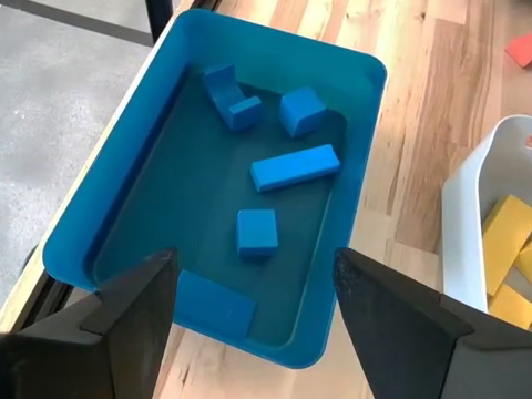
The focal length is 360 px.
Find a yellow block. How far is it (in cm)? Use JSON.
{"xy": [511, 220], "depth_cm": 29.4}
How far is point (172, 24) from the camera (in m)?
0.306
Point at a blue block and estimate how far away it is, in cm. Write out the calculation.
Pixel: (283, 171)
Edge pixels: (252, 178), (336, 156)
Size in the image = √((336 - 252)² + (178 - 156)²) = 87 px
Actual size ≈ 7.7 cm
Distance = focal length · actual size / size in the image = 360 · 7.7 / 87 = 31.9 cm
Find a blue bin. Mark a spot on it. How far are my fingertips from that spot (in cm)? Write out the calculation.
Where the fingertips would meet: at (263, 265), depth ≈ 11.0 cm
Blue bin: at (166, 187), depth ≈ 31.9 cm
Forward = object depth - fingertip depth = 31.9 - 11.0 = 20.9 cm
Right of the fingertips ≈ -6.6 cm
Down from the fingertips ≈ -3.2 cm
Straight-line distance = √(forward² + right² + down²) = √(20.9² + (-6.6)² + (-3.2)²) = 22.1 cm
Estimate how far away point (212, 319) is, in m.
0.262
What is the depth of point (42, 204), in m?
1.188
